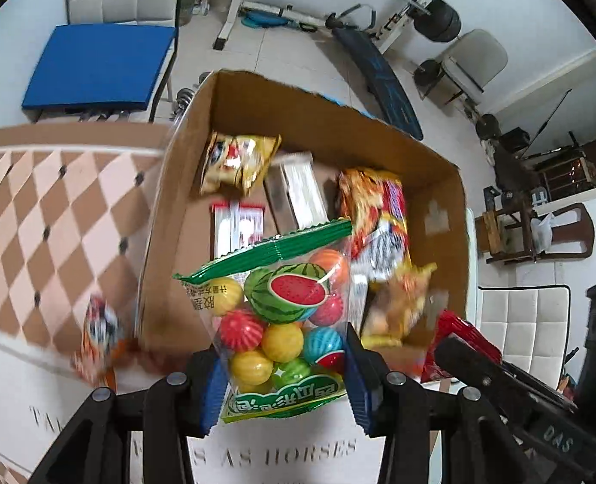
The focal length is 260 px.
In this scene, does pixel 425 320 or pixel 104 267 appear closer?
pixel 104 267

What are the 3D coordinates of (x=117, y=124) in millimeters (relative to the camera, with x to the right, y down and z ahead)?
(-233, -161, 264)

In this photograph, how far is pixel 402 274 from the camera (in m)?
0.275

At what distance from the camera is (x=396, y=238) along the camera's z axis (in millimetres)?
315

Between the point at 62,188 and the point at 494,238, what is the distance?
196.0 centimetres

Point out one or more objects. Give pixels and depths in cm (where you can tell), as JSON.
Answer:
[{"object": "clear wafer pack", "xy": [295, 190]}, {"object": "yellow packet", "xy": [240, 163], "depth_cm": 26.1}, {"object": "white-red pack", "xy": [240, 229], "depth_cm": 28.0}, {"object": "checkered brown cloth", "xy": [46, 225]}, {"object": "orange snack packet", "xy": [100, 344], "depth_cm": 18.9}, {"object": "open cardboard box", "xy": [445, 207], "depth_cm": 32.8}]

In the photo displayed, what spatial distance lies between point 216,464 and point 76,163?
1.390 feet

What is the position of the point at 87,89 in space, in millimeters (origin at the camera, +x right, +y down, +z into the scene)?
(-534, -414, 432)

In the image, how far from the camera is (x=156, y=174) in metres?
0.276

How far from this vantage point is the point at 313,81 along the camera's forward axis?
1.346 metres

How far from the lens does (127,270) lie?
24.6 cm

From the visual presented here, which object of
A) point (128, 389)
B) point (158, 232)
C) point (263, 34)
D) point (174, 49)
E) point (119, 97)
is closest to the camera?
point (158, 232)

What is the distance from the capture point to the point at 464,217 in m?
0.297

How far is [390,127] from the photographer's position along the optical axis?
0.867ft

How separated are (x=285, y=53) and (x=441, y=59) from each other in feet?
3.851

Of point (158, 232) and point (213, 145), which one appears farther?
point (213, 145)

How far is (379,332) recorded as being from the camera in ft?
0.983

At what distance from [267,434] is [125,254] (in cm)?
27.6
